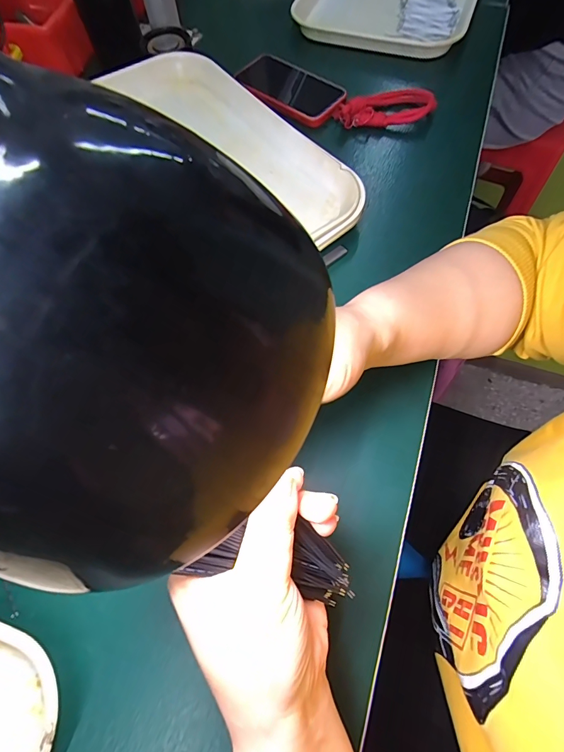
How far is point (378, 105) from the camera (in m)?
0.402
